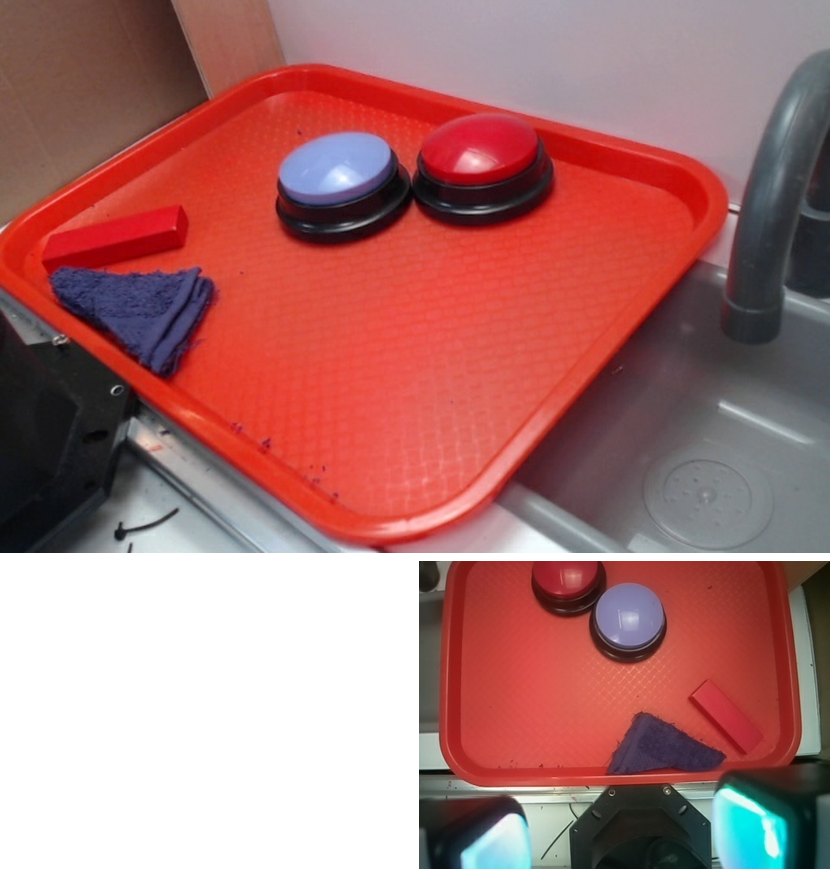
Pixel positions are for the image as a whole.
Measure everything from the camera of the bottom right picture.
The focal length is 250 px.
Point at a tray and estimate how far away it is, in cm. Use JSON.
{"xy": [528, 725], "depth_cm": 28.8}
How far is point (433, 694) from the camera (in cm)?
30.2
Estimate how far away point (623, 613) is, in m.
0.257
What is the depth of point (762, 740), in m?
0.286
